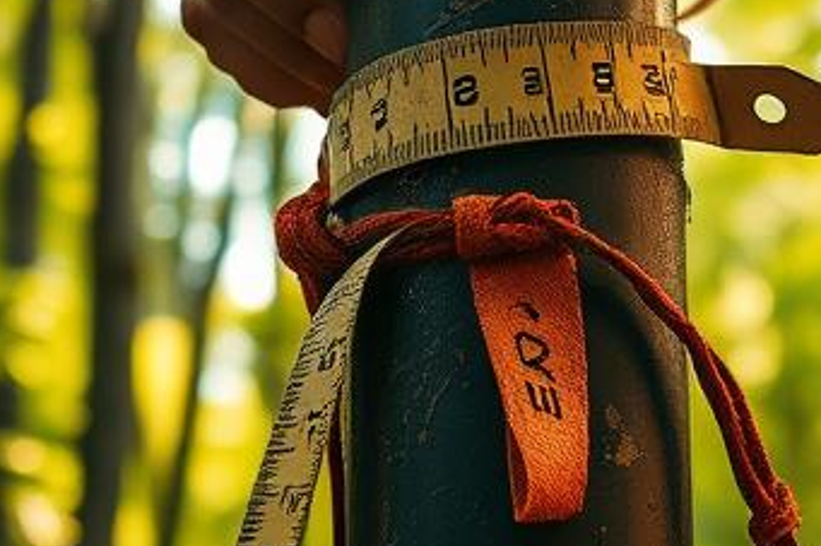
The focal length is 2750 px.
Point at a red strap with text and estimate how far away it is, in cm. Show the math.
Pixel: (533, 361)
Edges: (492, 198), (564, 515)
Size in the image = sqrt((564 - 492)^2 + (515 - 198)^2) = 325 px
Actual size: about 6.4 cm
Distance = focal length * actual size / size in the image = 2750 * 6.4 / 325 = 54.2 cm
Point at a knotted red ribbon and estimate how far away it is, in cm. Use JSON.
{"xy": [499, 323], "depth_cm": 54.2}
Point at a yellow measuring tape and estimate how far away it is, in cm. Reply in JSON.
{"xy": [574, 97], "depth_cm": 56.0}
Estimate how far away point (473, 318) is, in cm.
55.2
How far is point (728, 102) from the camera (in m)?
0.595
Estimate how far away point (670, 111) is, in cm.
57.1
